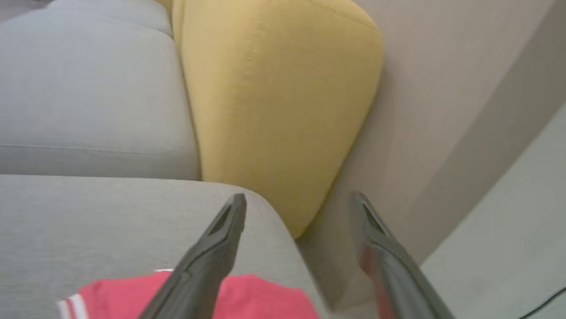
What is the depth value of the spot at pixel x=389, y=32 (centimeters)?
51.3 cm.
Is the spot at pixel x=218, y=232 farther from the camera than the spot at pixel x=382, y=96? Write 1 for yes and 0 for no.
0
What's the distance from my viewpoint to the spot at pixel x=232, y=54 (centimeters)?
43.5 cm.
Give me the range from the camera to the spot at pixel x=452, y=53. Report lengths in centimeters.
40.3 cm.
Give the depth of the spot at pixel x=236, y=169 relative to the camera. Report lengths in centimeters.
50.7 cm.
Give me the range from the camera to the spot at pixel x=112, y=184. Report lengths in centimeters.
34.8 cm.
